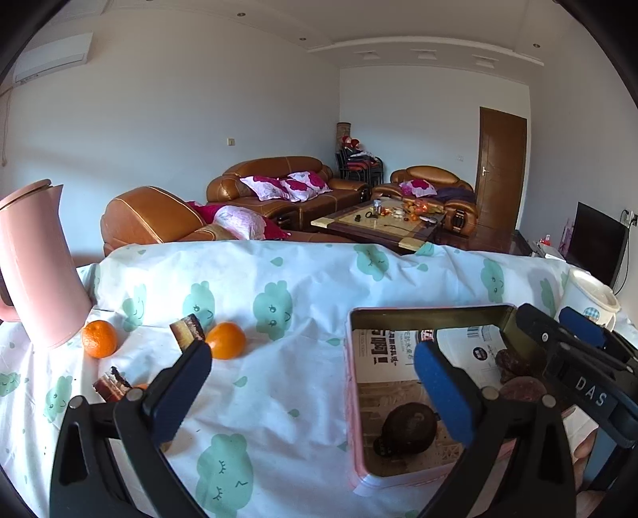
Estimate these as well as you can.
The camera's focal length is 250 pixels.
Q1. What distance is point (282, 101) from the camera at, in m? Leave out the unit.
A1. 2.81

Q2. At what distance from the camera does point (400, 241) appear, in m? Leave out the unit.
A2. 1.39

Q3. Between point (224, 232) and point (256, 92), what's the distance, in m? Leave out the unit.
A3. 2.50

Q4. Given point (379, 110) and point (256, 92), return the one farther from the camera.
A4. point (379, 110)

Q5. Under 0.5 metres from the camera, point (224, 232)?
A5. no

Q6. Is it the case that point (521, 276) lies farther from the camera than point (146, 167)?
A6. no

